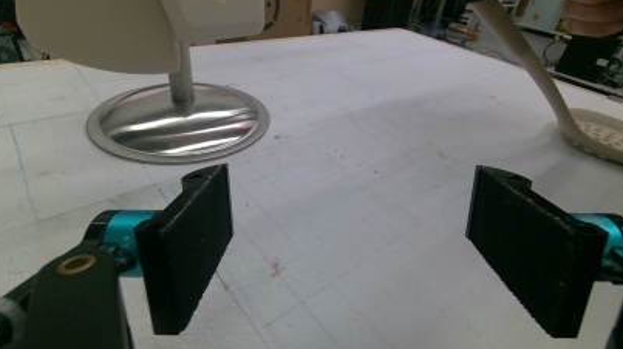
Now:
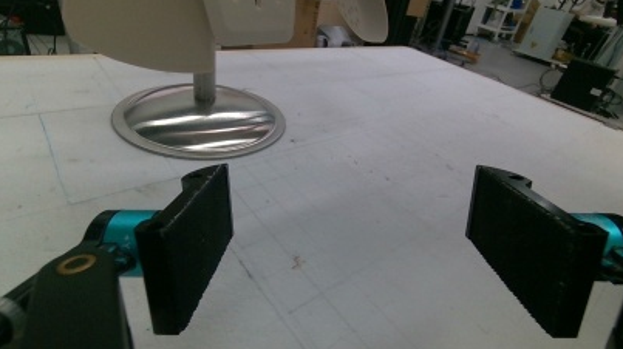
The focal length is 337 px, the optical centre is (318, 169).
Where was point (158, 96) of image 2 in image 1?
[135, 99]
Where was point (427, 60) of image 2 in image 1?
[422, 42]
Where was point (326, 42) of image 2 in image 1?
[322, 28]
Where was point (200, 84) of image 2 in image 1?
[176, 83]
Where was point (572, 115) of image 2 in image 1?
[574, 90]
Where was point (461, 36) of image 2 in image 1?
[461, 13]
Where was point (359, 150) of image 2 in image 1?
[347, 143]
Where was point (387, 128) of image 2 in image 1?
[377, 118]
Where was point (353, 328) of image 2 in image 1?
[334, 338]
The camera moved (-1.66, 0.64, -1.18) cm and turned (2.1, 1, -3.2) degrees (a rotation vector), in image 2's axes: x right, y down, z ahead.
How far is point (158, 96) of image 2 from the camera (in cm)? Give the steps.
In image 1: (135, 99)
Lens distortion: small
Corrected for the turn = (135, 99) rotated by (-2.1, -1, 3.2) degrees = (133, 101)
Parallax in x = 133 - 158 = -25 px
Pixels from centre = 133 - 318 = -185 px
Depth = (focal length · move right - pixels from centre · move ahead) / parallax = (337 · (-1.66) - (-185) · (-1.18)) / (-25) = (-559.42 - 218.3) / (-25) = -777.72 / (-25) = 31.1 cm
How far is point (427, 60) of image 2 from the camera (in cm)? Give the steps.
In image 1: (422, 42)
Lens distortion: small
Corrected for the turn = (422, 42) rotated by (-2.1, -1, 3.2) degrees = (421, 62)
Parallax in x = 421 - 427 = -6 px, too small to triangulate
Estimated depth ≈ 67.4 cm
